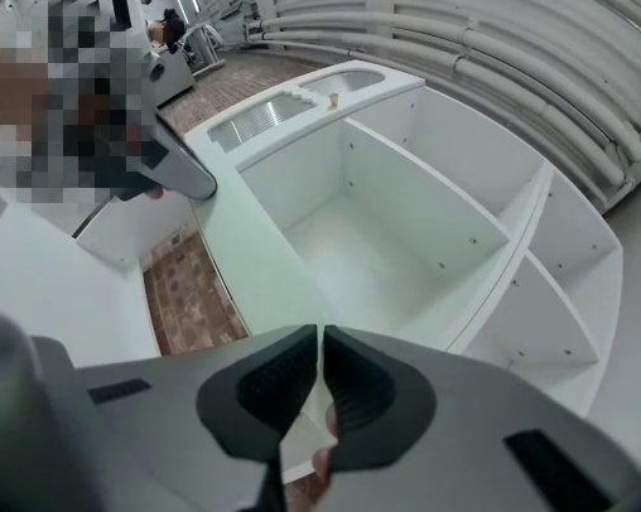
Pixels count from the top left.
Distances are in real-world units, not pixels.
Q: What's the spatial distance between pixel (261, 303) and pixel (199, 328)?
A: 562 millimetres
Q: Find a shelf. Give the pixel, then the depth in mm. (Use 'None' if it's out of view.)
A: (366, 247), 487 millimetres
